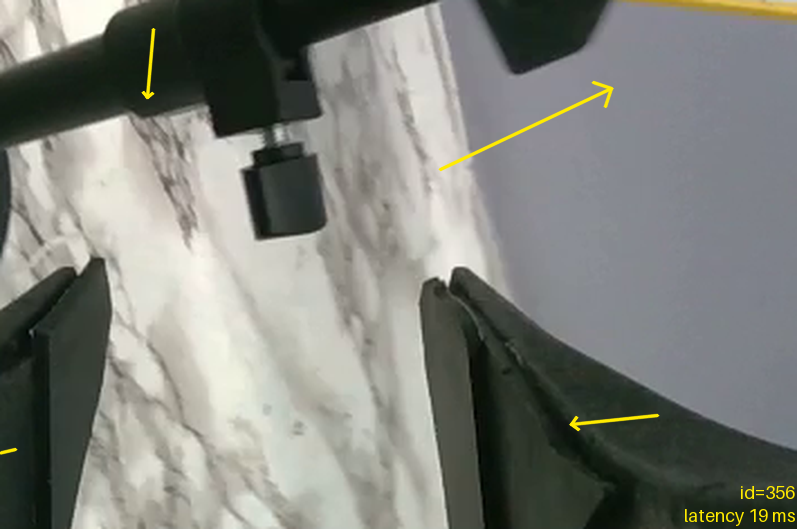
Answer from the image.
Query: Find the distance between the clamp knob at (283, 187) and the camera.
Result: 0.145 m
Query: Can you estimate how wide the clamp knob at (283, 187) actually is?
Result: 0.013 m
